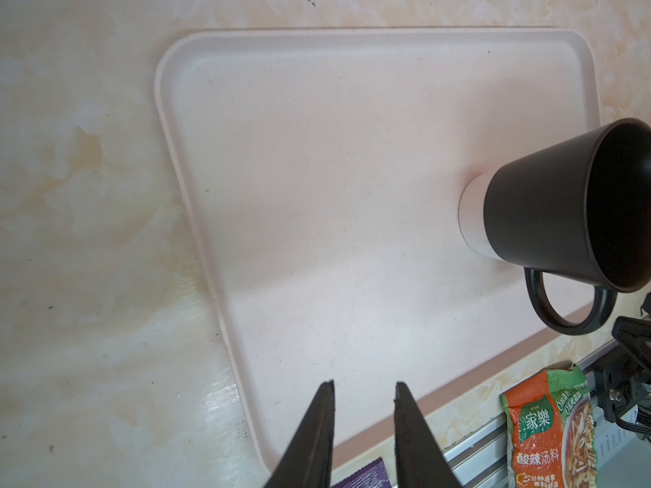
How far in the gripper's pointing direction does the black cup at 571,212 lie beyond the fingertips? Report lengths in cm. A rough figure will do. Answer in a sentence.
The black cup at 571,212 lies ahead of the gripper tips, along the gripper axis, by 6 centimetres.

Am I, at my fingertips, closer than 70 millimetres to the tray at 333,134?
No

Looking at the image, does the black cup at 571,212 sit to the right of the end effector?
Yes

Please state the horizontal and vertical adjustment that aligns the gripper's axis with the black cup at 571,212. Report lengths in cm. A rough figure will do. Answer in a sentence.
To center the black cup at 571,212 on the tool axis, the gripper moves 10 centimetres right and 4 centimetres up.

